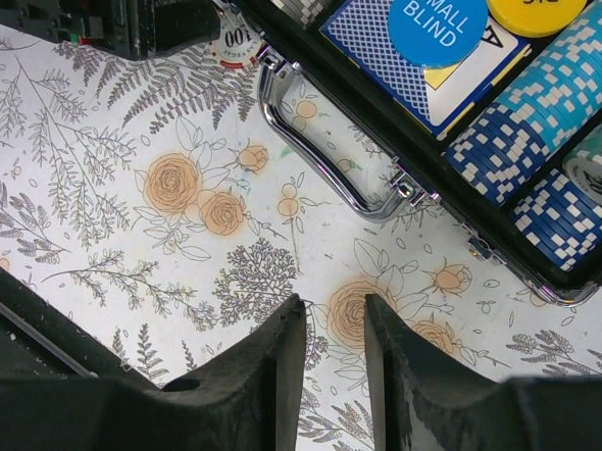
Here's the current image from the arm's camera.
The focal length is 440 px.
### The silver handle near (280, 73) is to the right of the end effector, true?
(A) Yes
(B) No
(B) No

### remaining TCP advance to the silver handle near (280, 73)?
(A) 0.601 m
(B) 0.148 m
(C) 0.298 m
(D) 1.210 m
(B) 0.148 m

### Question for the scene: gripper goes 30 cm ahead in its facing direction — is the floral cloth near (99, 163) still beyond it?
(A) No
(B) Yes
(A) No

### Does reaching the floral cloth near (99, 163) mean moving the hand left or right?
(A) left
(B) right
(A) left

